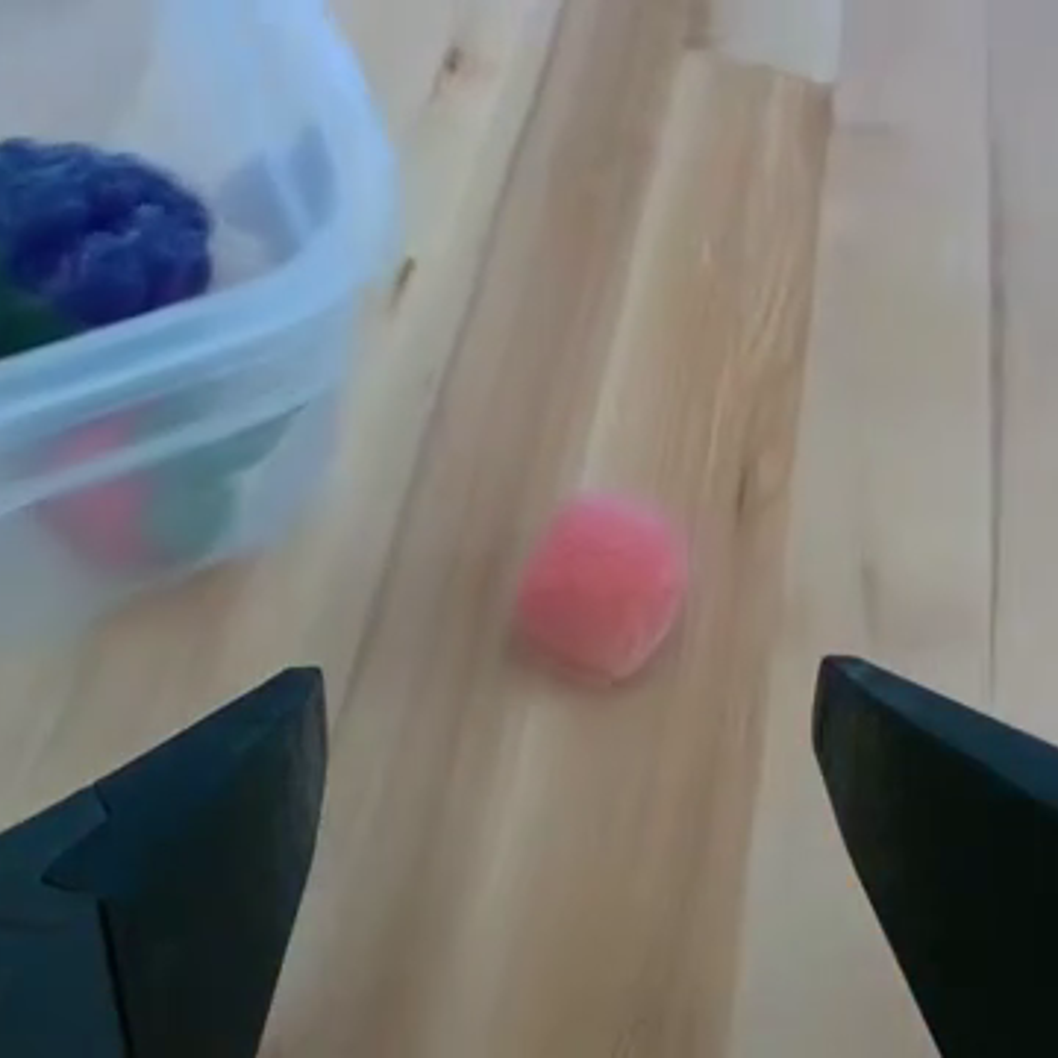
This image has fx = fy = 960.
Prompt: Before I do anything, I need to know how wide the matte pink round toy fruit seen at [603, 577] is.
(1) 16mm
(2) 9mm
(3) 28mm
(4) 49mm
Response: (3) 28mm

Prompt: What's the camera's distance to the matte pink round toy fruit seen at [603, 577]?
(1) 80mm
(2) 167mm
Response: (2) 167mm

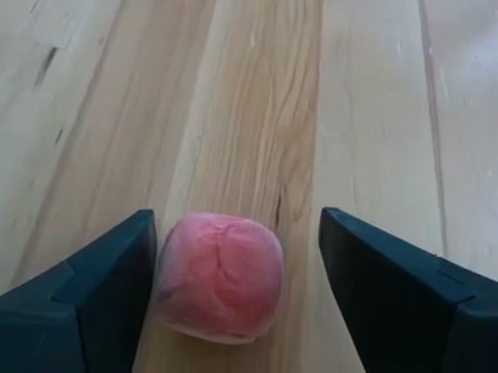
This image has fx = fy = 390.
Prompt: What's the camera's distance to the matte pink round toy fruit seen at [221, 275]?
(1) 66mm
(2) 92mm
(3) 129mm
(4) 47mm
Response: (2) 92mm

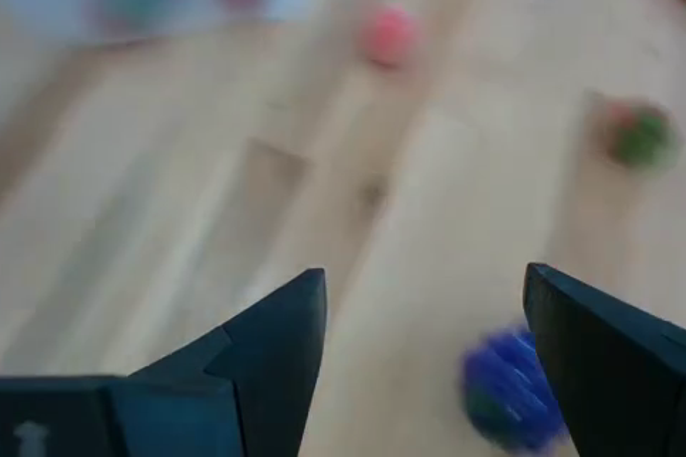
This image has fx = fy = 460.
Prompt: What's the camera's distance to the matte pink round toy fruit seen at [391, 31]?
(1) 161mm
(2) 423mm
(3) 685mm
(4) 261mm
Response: (4) 261mm

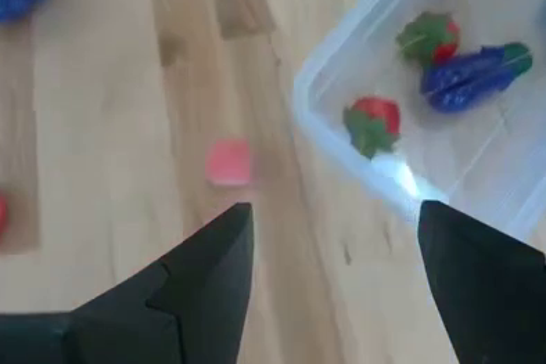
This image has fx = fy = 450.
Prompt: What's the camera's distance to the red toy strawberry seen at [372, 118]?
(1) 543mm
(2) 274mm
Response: (2) 274mm

